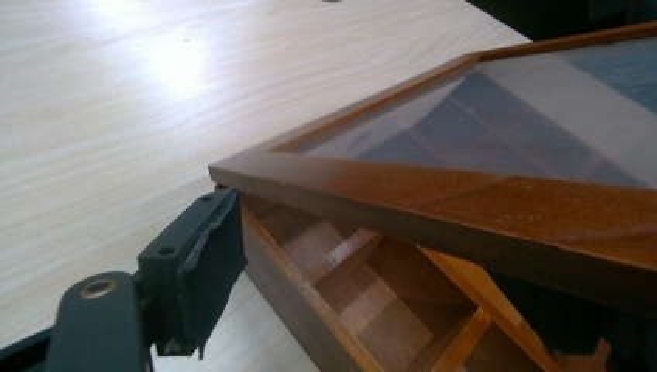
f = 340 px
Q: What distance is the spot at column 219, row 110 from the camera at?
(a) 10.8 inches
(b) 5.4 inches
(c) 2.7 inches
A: a
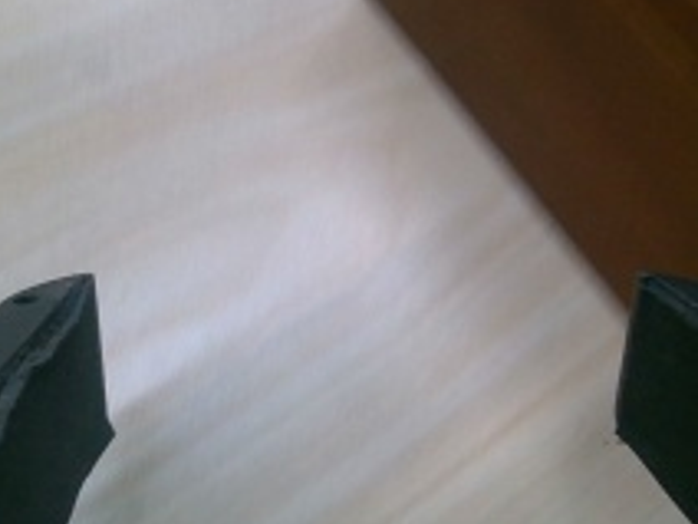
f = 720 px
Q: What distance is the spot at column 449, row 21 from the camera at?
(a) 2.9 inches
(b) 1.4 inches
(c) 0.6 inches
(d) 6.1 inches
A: d
